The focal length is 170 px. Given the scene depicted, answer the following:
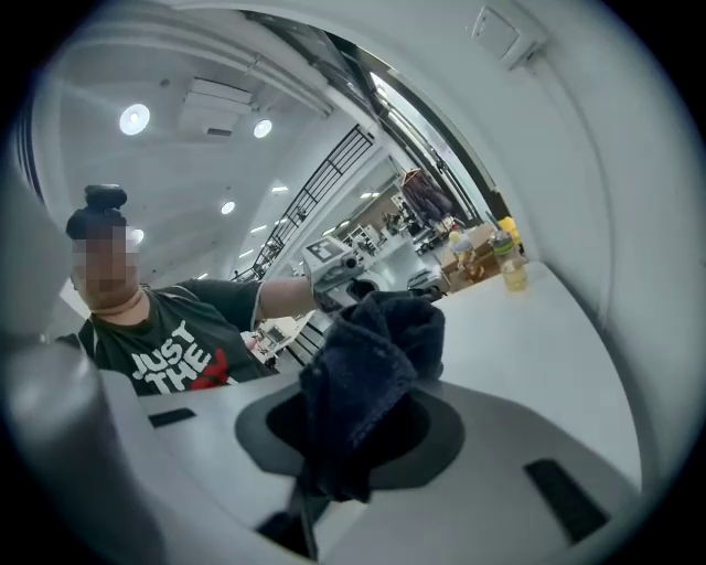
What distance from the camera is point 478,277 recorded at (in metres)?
0.562

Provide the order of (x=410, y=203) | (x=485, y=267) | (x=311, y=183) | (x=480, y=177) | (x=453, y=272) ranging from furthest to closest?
(x=311, y=183)
(x=410, y=203)
(x=480, y=177)
(x=453, y=272)
(x=485, y=267)

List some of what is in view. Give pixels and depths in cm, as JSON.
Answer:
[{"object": "cloth", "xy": [373, 376], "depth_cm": 7.2}]

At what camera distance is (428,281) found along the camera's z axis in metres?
1.126

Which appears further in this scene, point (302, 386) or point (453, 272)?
point (453, 272)

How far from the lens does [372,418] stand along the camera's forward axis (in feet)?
0.213

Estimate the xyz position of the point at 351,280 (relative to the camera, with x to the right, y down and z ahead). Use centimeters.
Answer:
(-0.8, -0.4, 27.3)

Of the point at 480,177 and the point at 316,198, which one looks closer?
the point at 480,177

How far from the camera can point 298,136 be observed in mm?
3600

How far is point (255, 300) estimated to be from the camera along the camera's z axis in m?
0.401

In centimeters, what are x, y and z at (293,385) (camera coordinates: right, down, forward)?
(-3.1, 5.2, 7.3)

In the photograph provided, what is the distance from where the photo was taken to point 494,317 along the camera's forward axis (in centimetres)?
38.1

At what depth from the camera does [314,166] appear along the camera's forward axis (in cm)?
407.7

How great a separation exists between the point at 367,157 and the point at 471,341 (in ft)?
15.072

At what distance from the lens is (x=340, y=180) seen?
406.8cm

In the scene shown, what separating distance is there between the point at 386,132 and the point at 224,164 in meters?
3.805

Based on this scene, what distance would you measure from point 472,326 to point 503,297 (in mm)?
131

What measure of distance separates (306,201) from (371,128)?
2.836m
